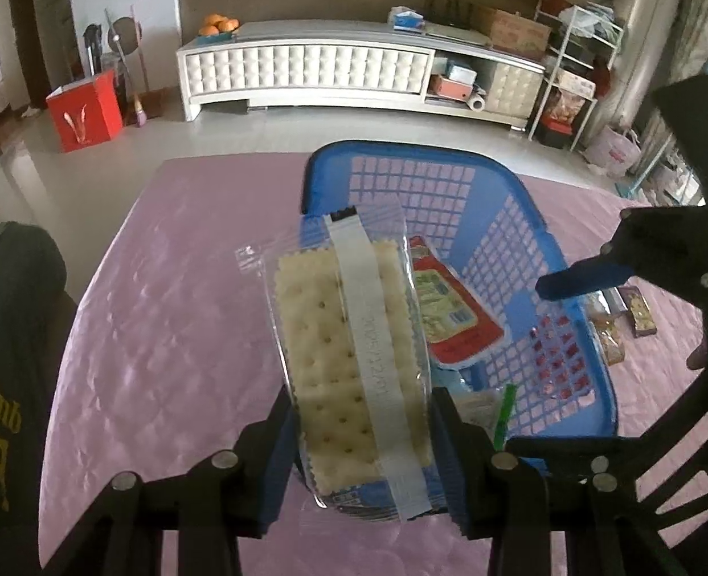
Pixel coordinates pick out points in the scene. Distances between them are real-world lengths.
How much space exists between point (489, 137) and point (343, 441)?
67.92 inches

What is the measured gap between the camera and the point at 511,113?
1.496 meters

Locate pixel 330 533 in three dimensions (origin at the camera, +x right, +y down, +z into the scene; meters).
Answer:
(-0.019, 0.176, 0.207)

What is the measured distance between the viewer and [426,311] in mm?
277

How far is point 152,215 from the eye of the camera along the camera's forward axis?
15.19 inches

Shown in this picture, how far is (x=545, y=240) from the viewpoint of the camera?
0.228m

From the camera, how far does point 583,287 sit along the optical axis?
0.488 feet

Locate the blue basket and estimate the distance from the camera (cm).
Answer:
[553, 324], 20.9 cm

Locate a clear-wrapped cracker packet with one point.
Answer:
(352,353)

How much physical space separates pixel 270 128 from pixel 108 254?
48.01 inches

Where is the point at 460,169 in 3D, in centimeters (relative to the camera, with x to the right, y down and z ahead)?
(9.4, -10.6, 28.8)

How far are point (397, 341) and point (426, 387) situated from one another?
19 millimetres

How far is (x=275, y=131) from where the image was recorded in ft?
4.465

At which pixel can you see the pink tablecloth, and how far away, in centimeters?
[175, 319], 30.3 centimeters

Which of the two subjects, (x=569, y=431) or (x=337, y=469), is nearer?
(x=337, y=469)

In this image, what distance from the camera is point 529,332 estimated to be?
9.26 inches

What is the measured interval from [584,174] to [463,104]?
71.5 cm

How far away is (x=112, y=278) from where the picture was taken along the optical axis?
32.4 centimetres

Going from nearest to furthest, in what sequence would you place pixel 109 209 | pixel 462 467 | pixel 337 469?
1. pixel 462 467
2. pixel 337 469
3. pixel 109 209

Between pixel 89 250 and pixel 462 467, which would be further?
pixel 89 250
